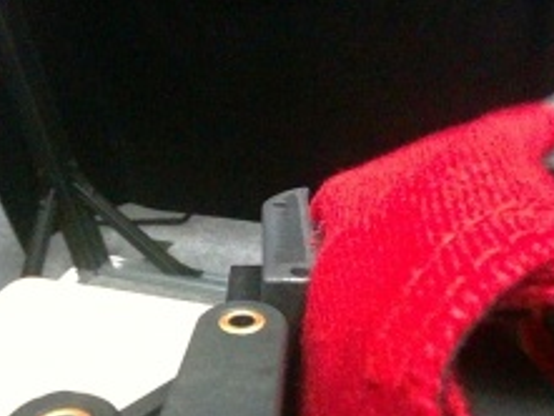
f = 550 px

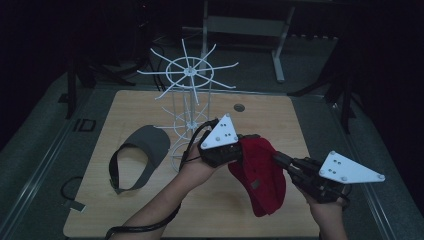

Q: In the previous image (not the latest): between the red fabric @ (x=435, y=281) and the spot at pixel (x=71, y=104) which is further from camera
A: The spot at pixel (x=71, y=104)
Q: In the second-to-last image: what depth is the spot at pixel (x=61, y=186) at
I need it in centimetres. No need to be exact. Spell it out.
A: One hundred forty-nine centimetres
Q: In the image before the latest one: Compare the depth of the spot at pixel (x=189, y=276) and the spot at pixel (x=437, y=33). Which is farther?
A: The spot at pixel (x=189, y=276)
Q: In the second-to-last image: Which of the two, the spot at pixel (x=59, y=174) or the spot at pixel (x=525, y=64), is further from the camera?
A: The spot at pixel (x=59, y=174)
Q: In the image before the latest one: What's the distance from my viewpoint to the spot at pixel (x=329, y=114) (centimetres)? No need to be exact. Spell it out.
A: One hundred twenty-four centimetres
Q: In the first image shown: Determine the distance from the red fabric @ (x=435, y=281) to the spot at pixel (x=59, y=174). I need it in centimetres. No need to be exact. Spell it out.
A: One hundred fifty-four centimetres
